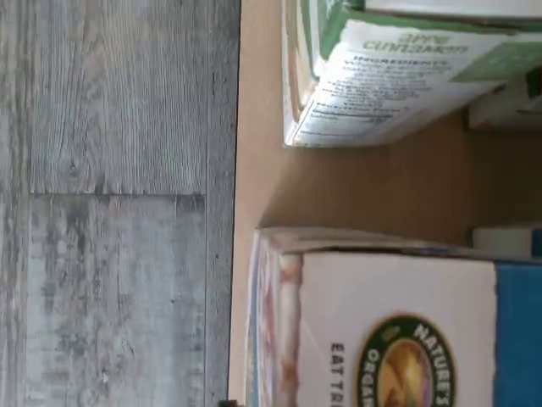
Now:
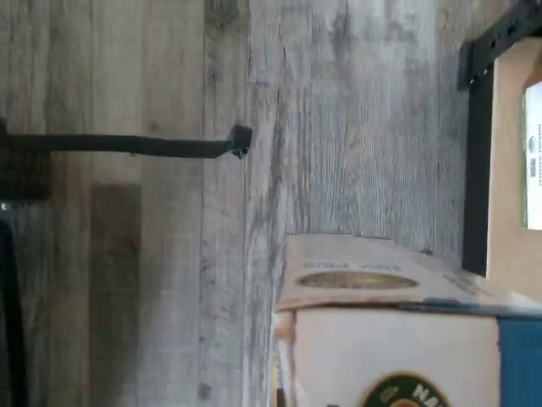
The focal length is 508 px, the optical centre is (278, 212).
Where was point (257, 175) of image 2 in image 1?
out of view
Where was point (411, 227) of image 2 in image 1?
[175, 162]
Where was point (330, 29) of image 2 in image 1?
out of view
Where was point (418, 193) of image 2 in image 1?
[186, 114]
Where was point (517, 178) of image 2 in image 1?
[274, 70]
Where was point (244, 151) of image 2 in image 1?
out of view
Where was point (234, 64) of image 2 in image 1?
out of view
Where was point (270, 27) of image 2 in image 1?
out of view
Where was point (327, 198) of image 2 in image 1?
[57, 120]
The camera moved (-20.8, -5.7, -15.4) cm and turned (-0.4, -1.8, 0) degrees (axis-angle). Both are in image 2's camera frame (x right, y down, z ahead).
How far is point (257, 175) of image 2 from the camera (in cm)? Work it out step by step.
In image 1: out of view, so can't triangulate
Estimated depth ~ 55.2 cm
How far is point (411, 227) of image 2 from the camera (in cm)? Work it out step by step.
In image 1: (175, 162)
Lens distortion: small
Corrected for the turn = (175, 162) rotated by (0.4, 1.8, 0) degrees = (191, 159)
Disparity in x = 191 - 411 = -220 px
Pixels from centre = 191 - 278 = -87 px
Depth = (focal length * move right - pixels from centre * move ahead) / disparity = (508 * (-20.8) - (-87) * (-15.4)) / (-220) = (-10566.4 - 1339.8) / (-220) = -11906.2 / (-220) = 54.1 cm
